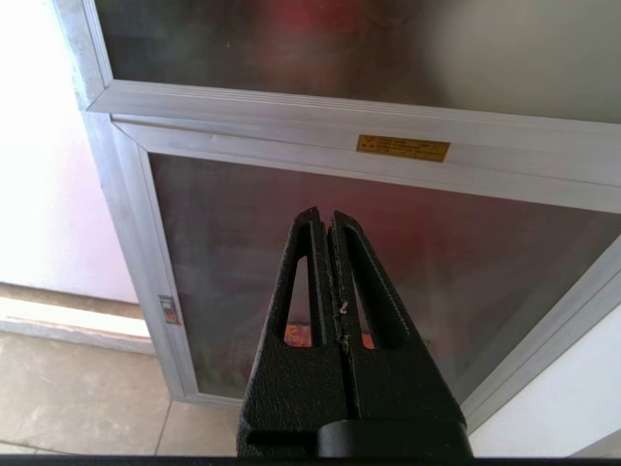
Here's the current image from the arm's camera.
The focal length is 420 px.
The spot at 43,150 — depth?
757 millimetres

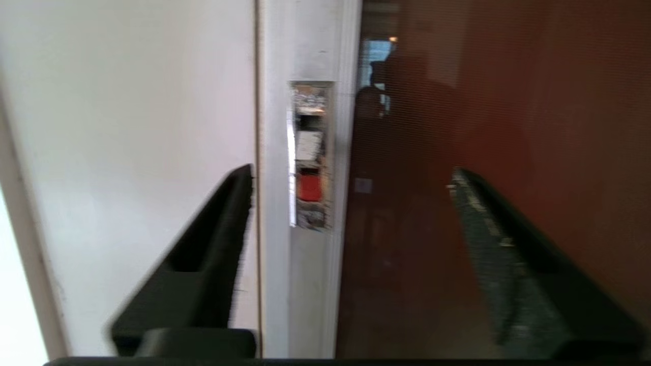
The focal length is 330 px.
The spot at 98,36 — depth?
259 millimetres

